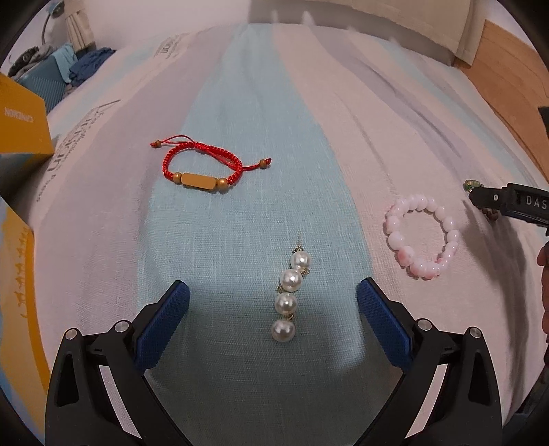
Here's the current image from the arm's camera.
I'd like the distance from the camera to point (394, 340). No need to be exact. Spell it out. Six centimetres
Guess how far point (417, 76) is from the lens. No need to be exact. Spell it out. Forty-four centimetres
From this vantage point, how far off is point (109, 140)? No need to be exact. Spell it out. Eighteen centimetres
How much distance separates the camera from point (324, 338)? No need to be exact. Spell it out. Ten centimetres
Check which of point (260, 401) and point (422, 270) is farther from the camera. Point (422, 270)
